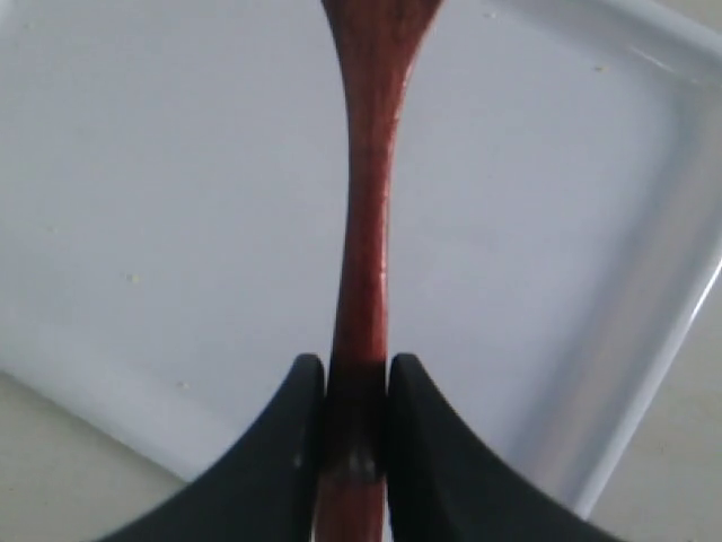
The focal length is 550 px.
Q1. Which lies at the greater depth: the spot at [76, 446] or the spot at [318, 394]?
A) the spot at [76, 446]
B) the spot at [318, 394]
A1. A)

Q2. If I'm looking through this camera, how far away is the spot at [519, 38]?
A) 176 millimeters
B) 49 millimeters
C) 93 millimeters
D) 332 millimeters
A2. A)

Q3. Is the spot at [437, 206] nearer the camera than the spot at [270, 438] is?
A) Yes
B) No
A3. B)

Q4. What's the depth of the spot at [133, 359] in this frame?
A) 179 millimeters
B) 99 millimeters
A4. A)

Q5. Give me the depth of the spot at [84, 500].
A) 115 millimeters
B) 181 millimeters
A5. B)

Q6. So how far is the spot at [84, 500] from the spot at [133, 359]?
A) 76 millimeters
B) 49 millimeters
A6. B)

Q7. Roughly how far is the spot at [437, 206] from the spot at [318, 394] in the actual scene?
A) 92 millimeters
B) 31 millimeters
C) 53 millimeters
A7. A)

